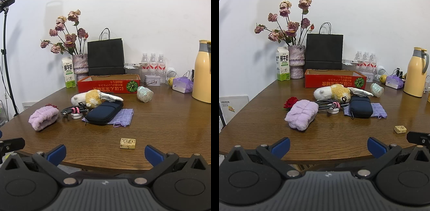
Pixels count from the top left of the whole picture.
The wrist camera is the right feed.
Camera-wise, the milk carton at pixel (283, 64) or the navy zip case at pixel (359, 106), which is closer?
navy zip case
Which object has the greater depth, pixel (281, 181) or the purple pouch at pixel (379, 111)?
purple pouch at pixel (379, 111)
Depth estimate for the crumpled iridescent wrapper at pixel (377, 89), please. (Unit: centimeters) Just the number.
49.8
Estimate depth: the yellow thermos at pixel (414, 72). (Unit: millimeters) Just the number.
555
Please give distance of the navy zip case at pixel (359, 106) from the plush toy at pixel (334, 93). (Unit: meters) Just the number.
0.109
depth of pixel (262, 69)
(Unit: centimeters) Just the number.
87.8
